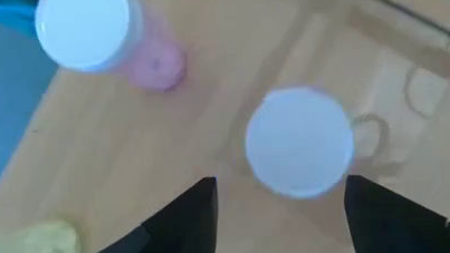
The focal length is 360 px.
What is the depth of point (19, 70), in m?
1.160
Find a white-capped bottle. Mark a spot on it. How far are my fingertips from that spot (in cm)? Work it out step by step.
Where the fingertips would meet: pixel (286, 190), depth ≈ 10.9 cm
White-capped bottle: pixel (299, 143), depth ≈ 8.4 cm
Forward = object depth − fingertip depth = 8.4 − 10.9 = -2.5 cm
Right of the fingertips ≈ 0.1 cm
Down from the fingertips ≈ -1.5 cm
Distance = √(forward² + right² + down²) = √((-2.5)² + 0.1² + (-1.5)²) = 2.9 cm
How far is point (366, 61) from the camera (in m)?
0.144
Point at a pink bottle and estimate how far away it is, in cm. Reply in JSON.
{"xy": [93, 23], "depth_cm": 9.2}
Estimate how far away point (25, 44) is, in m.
1.163
